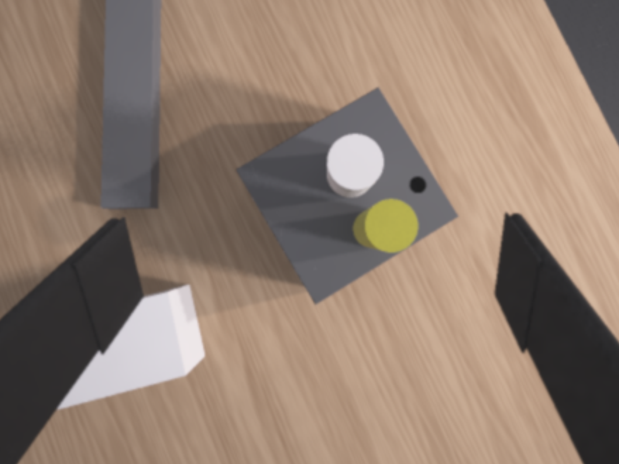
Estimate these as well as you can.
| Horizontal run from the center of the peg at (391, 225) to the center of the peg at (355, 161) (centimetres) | 2.9 centimetres |
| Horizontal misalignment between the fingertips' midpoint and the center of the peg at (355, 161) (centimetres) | 3.9 centimetres |
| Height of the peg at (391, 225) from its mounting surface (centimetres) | 6.4 centimetres |
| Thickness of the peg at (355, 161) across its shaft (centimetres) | 2.3 centimetres |
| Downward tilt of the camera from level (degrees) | 88° |
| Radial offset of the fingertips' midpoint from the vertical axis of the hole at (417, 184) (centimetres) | 5.7 centimetres |
